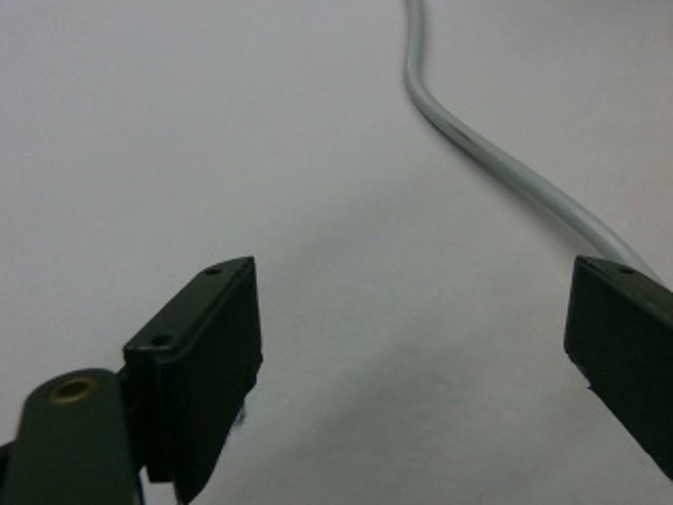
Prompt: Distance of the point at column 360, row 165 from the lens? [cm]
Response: About 17.9 cm.

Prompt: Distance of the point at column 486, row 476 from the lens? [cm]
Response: About 11.8 cm.

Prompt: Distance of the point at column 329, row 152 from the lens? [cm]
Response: About 18.5 cm.

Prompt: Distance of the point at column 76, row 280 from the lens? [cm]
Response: About 17.4 cm.

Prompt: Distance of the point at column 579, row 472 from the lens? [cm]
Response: About 11.4 cm.

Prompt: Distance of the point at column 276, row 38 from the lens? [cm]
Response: About 22.8 cm.

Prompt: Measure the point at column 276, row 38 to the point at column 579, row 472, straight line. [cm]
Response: About 22.0 cm.

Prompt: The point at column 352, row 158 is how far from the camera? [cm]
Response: About 18.1 cm.

